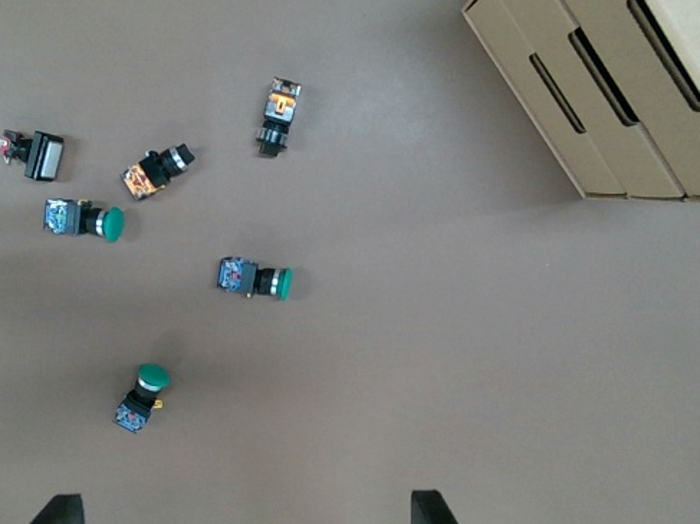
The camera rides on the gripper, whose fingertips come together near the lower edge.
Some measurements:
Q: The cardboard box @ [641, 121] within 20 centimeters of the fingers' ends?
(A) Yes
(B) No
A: B
